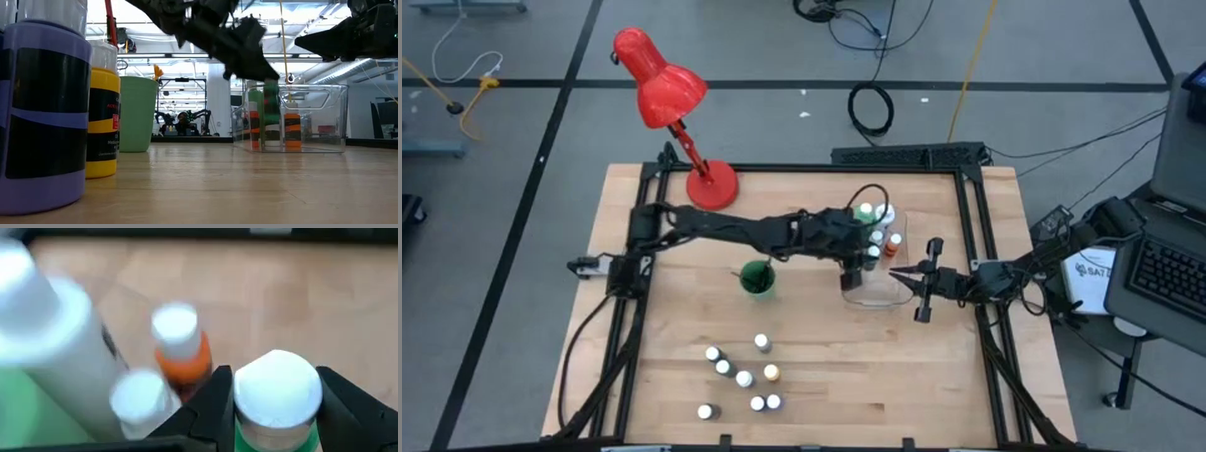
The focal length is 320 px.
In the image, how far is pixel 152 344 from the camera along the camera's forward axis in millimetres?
321

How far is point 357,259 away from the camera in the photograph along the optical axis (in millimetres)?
352

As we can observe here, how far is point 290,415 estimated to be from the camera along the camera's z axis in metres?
0.08

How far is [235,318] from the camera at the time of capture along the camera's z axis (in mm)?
324

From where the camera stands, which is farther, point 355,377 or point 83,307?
point 355,377

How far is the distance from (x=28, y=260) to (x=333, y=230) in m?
0.34

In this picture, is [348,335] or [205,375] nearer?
[205,375]

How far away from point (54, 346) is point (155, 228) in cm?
32.2

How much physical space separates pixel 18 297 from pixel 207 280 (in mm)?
253

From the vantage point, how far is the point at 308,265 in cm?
35.6

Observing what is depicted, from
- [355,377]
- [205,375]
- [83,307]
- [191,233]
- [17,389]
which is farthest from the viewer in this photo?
[191,233]

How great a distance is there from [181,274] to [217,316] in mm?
82

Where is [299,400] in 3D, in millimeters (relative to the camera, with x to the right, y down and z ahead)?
(28, 17, 86)

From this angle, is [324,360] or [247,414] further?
[324,360]

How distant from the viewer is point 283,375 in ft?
0.30

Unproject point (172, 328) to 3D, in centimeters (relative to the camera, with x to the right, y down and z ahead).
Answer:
(-1.5, -0.7, 19.1)

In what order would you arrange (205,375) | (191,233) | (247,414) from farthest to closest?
(191,233)
(205,375)
(247,414)

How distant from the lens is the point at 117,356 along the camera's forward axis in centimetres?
16.9

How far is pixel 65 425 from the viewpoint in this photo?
141 mm

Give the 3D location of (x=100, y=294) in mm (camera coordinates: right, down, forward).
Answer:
(-108, -51, 376)

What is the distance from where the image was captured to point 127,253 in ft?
1.36

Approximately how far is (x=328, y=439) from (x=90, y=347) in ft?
0.34

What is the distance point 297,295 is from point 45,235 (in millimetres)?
347
